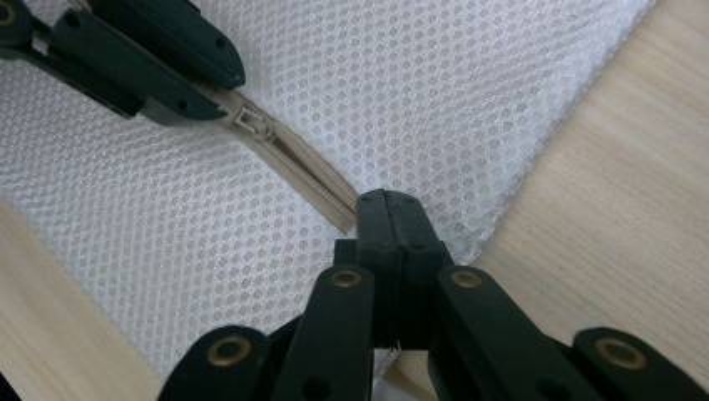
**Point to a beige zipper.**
(303, 172)

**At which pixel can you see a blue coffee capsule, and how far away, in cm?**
no blue coffee capsule visible

